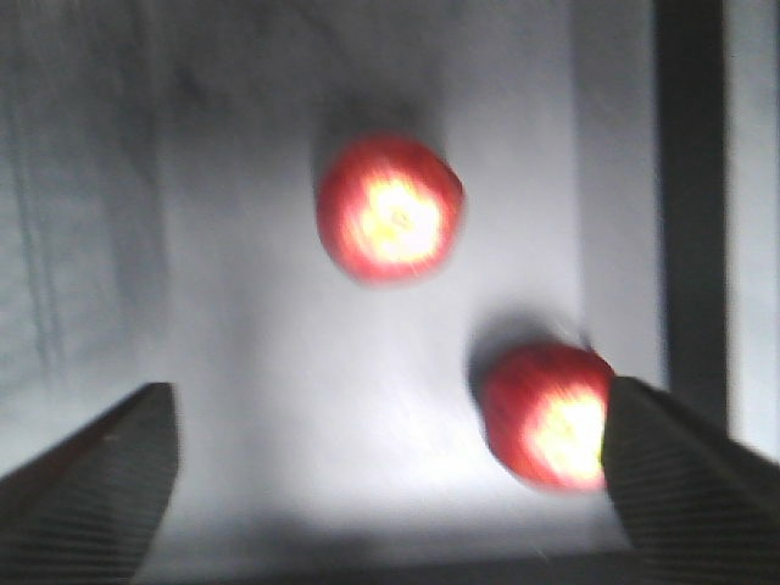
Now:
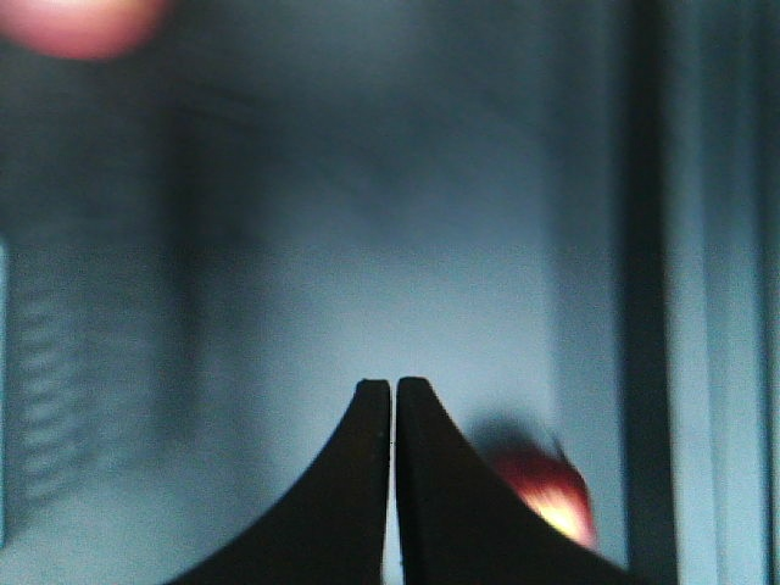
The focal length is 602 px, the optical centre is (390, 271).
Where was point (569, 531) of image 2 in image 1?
[598, 433]
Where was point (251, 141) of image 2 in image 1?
out of view
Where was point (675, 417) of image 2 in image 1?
[732, 297]
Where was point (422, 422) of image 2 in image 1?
on the gripper
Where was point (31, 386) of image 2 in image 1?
out of view
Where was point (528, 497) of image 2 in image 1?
[548, 395]
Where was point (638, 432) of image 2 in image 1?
[682, 320]
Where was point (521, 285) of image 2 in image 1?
[541, 153]
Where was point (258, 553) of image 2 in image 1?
on the gripper
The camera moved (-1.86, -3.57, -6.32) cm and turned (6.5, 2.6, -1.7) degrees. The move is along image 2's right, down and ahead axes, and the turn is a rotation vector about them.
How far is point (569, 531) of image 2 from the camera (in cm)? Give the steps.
Match in image 1: (598, 433)
Lens distortion: small
Without the rotation = (598, 433) rotated by (-6.5, -2.6, 1.7) degrees = (569, 512)
Disparity in y = 512 - 531 = -19 px
Pixels from centre = 512 - 271 = 241 px
Depth = (focal length * move down - pixels from centre * move ahead) / disparity = (602 * (-3.57) - 241 * (-6.32)) / (-19) = (-2149.14 - (-1523.12)) / (-19) = -626.02 / (-19) = 32.9 cm
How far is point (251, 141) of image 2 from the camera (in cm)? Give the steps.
Match in image 1: out of view, so can't triangulate
Estimated depth: about 41.4 cm
